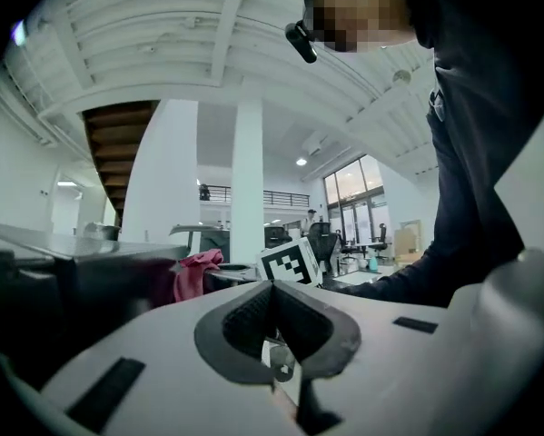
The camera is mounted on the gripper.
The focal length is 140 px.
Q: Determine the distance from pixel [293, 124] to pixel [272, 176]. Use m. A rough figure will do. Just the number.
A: 3.1
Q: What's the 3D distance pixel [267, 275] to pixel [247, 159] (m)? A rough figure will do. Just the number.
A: 0.9
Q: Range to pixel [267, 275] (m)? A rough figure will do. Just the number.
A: 0.2
